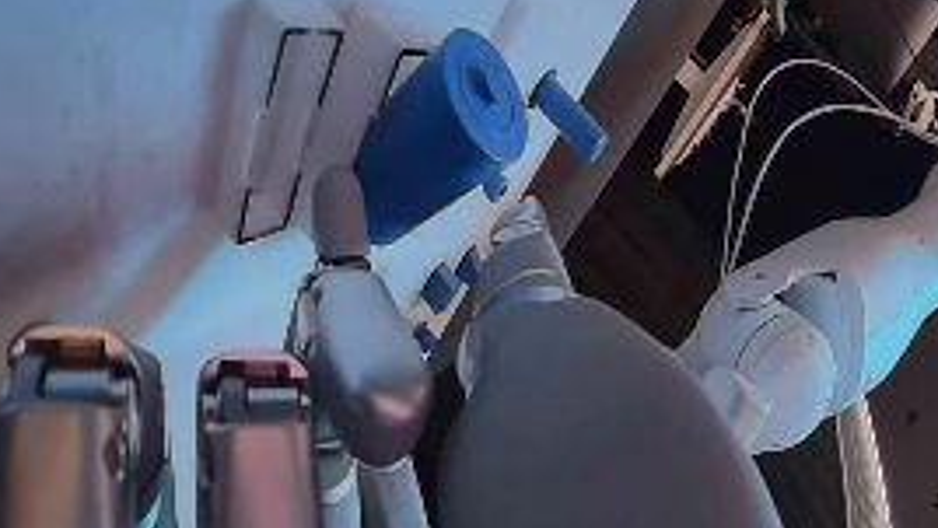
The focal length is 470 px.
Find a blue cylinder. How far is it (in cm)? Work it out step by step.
Location: (397, 173)
Endpoints: (390, 101), (476, 187)
Apparent span = sqrt((476 - 390)^2 + (187 - 101)^2) = 122 px
Physical span: about 3.0 cm
Distance = focal length * physical span / apparent span = 470 * 3.0 / 122 = 11.6 cm
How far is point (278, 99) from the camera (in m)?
0.106
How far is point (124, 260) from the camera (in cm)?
11.2
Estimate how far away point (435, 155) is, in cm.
11.8
